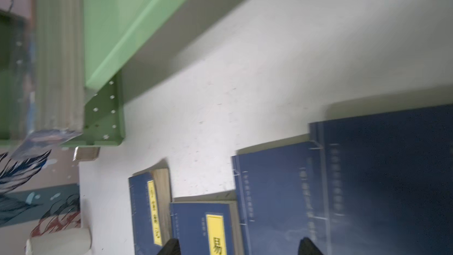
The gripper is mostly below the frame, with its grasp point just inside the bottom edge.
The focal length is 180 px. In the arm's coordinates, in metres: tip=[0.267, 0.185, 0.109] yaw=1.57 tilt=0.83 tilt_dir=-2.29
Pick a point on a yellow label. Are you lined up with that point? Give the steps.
Yellow label: at (157, 239)
Where the gripper would land if it went straight down: (297, 207)
Offset right in the image ~ -0.214 m
Offset up in the image ~ -0.081 m
Image right, in the arm's axes = (cos(yaw), sin(yaw)) = (cos(1.57), sin(1.57)) = (0.001, 1.000)
Image up, in the arm's axes = (-sin(yaw), cos(yaw)) = (-1.000, 0.001)
Move = offset right * image right + offset up * image up = -0.214 * (0.001, 1.000) + (-0.081) * (-1.000, 0.001) = (0.081, -0.214) m
Goal = tip + move = (0.267, 0.185) + (0.081, -0.214) = (0.348, -0.029) m
Distance to move = sqrt(0.081**2 + (-0.214)**2) = 0.229 m
Lined up (within 0.02 m)? 0.229 >= 0.02, so no
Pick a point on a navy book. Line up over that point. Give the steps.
Navy book: at (201, 221)
Where the gripper would land if it went straight down: (297, 207)
Offset right in the image ~ -0.120 m
Offset up in the image ~ -0.037 m
Image right, in the arm's axes = (cos(yaw), sin(yaw)) = (cos(1.57), sin(1.57)) = (0.001, 1.000)
Image up, in the arm's axes = (-sin(yaw), cos(yaw)) = (-1.000, 0.001)
Move = offset right * image right + offset up * image up = -0.120 * (0.001, 1.000) + (-0.037) * (-1.000, 0.001) = (0.037, -0.120) m
Goal = tip + move = (0.267, 0.185) + (0.037, -0.120) = (0.304, 0.065) m
Distance to move = sqrt(0.037**2 + (-0.120)**2) = 0.126 m
Already lined up (within 0.02 m)? 0.126 >= 0.02, so no
